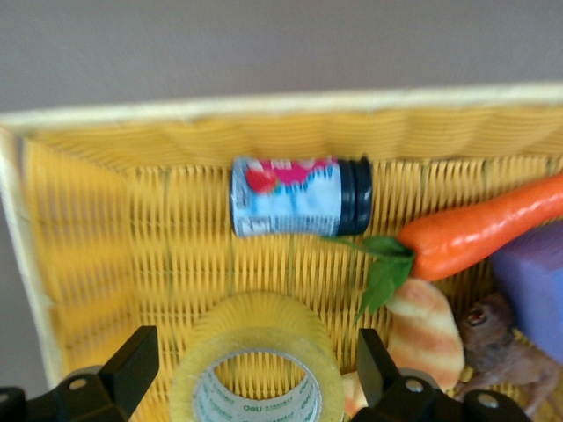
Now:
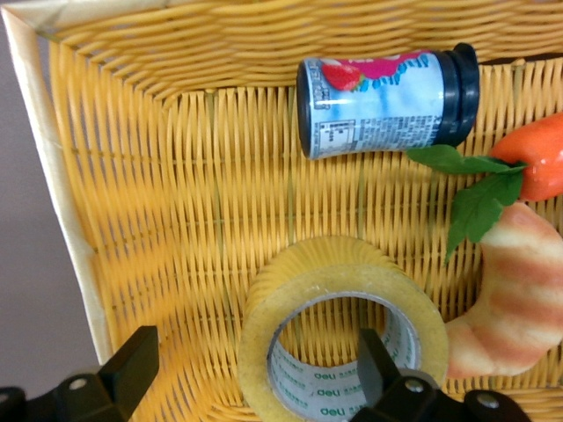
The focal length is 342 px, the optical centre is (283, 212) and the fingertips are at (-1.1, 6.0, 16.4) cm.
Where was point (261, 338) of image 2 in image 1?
[188, 381]
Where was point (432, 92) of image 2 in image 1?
[332, 199]
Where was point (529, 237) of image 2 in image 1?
[420, 309]
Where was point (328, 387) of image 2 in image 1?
[253, 419]
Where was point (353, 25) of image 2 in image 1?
[277, 136]
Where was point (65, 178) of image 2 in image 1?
[33, 246]
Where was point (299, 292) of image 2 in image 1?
[221, 346]
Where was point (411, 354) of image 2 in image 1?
[315, 401]
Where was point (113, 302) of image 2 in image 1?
[69, 344]
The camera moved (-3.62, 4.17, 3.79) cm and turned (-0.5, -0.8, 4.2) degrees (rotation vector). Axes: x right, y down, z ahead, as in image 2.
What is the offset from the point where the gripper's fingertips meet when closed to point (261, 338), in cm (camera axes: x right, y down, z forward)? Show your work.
In image 1: (188, 381)
Lens distortion: small
With the camera's turn undone = (188, 381) rotated by (0.5, 0.8, -4.2) degrees = (206, 383)
Parallax in x = 206 − 261 = -55 px
Pixels from centre = 206 − 283 = -77 px
Depth = (focal length × move right − pixels from centre × move ahead) / parallax = (342 × (-3.62) − (-77) × 3.79) / (-55) = (-1238.04 − (-291.83)) / (-55) = -946.21 / (-55) = 17.2 cm
Right of the camera = (x − centre x) × depth / focal length = (261 − 283) × 17.2 / 342 = -1.1 cm
Down from the camera = (y − centre y) × depth / focal length = (338 − 212) × 17.2 / 342 = 6.3 cm
Offset = (right, down, depth) − fingertips = (-1.1, 6.3, 17.2) − (-1.1, 6.0, 16.4) = (0.0, 0.3, 0.8) cm
Between the fingers? maybe
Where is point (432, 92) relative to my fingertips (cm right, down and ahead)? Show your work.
In image 1: (332, 199)
Lens distortion: small
With the camera's turn undone = (332, 199) rotated by (0.5, 0.8, -4.2) degrees = (336, 192)
Parallax in y = 192 − 92 = 100 px
Pixels from centre = 192 − 212 = -20 px
Depth = (focal length × move down − pixels from centre × move ahead) / parallax = (342 × 4.17 − (-20) × 3.79) / 100 = (1426.14 − (-75.8)) / 100 = 1501.94 / 100 = 15.0 cm
Right of the camera = (x − centre x) × depth / focal length = (432 − 283) × 15.0 / 342 = 6.5 cm
Down from the camera = (y − centre y) × depth / focal length = (92 − 212) × 15.0 / 342 = -5.3 cm
Offset = (right, down, depth) − fingertips = (6.5, -5.3, 15.0) − (-1.1, 6.0, 16.4) = (7.6, -11.3, -1.4) cm
Between the fingers? no
